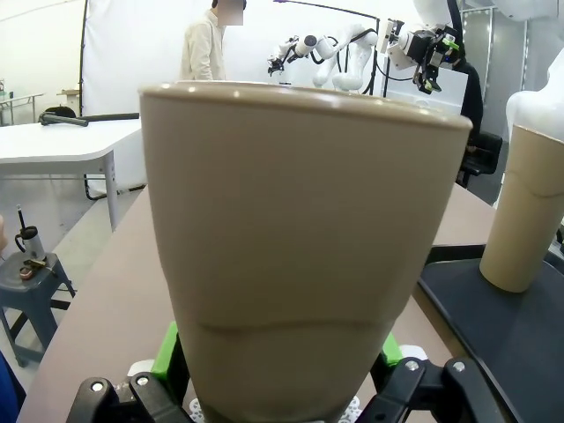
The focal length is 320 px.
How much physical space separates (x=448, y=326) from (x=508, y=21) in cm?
403.3

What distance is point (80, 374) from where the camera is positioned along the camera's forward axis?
14.8cm

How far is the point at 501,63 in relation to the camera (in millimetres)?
2715

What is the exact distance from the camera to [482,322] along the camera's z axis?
0.217 m

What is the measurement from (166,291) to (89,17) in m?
2.574

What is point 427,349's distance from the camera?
197 millimetres

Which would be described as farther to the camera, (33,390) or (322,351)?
(33,390)

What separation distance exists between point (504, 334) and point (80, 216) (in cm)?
268.0

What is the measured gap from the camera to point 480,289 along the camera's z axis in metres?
0.259

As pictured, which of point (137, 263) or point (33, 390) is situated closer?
point (33, 390)

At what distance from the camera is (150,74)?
2238 millimetres

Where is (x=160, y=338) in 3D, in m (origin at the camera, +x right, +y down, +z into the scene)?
(-0.078, 0.082, 0.189)

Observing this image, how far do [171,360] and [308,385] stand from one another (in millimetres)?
50

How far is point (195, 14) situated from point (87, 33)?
90.2cm

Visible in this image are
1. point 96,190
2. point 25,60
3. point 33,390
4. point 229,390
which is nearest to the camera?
point 229,390

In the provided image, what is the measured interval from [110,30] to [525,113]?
8.516 ft

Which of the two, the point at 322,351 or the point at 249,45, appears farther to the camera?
the point at 249,45

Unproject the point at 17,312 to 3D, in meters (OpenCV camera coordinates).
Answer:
(-1.162, 0.434, 1.020)

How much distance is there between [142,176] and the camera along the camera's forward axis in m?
2.595

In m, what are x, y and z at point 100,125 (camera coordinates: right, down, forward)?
(-0.613, -0.303, 0.944)

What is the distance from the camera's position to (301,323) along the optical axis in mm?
68

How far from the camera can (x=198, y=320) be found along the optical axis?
0.071 meters

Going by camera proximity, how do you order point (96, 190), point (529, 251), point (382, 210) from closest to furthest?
1. point (382, 210)
2. point (529, 251)
3. point (96, 190)
